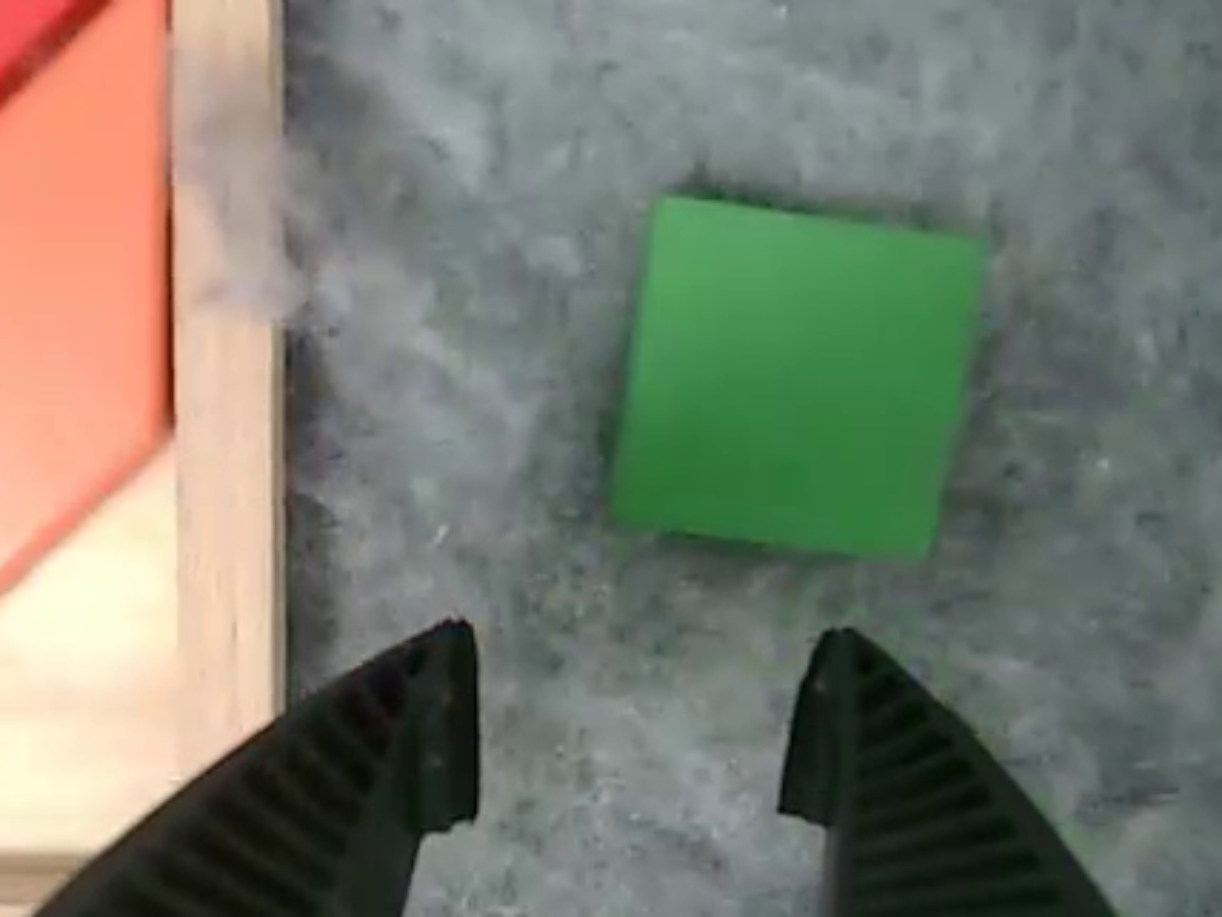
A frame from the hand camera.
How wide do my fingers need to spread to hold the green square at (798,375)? The physical width of the green square at (798,375) comes out to 1.5 inches.
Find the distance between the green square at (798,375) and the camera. The distance from the camera to the green square at (798,375) is 5.7 inches.
